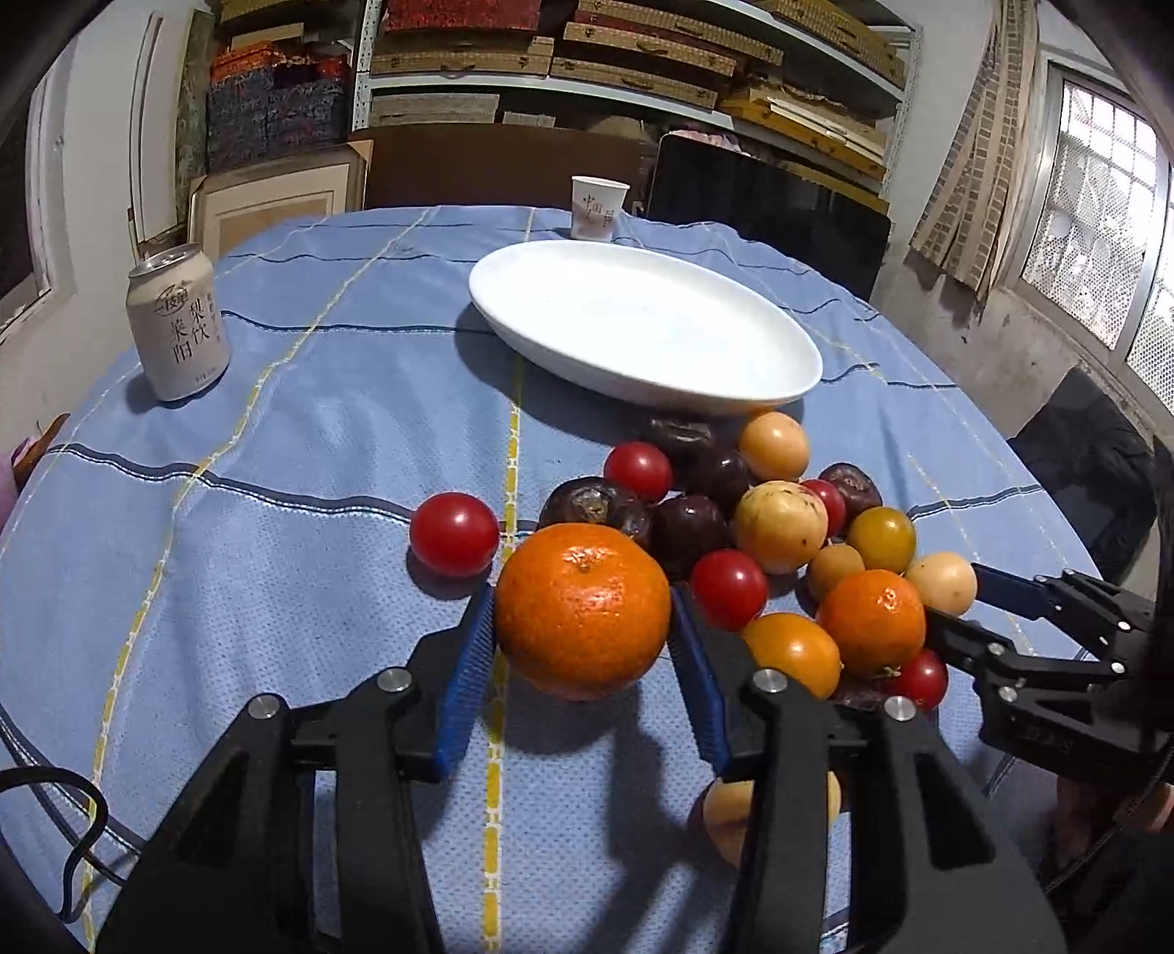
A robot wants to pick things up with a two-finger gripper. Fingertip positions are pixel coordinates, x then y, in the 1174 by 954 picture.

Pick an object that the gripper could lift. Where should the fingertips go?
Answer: [[376, 611], [522, 495]]

